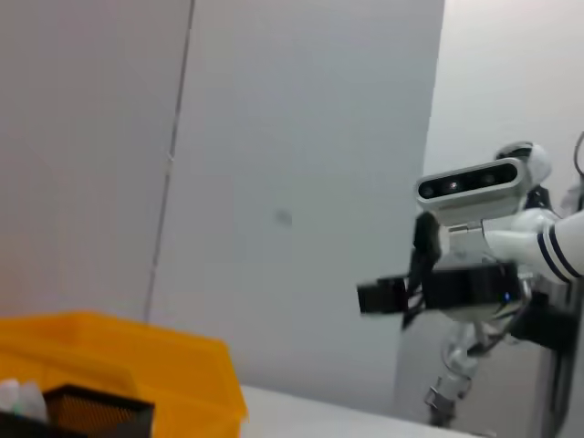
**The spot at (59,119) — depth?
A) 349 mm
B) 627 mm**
B) 627 mm

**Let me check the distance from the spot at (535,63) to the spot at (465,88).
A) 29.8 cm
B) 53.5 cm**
A) 29.8 cm

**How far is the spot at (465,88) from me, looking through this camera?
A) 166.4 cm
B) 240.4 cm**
B) 240.4 cm

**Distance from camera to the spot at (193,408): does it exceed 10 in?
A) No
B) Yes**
B) Yes

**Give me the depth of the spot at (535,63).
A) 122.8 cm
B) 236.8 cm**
B) 236.8 cm

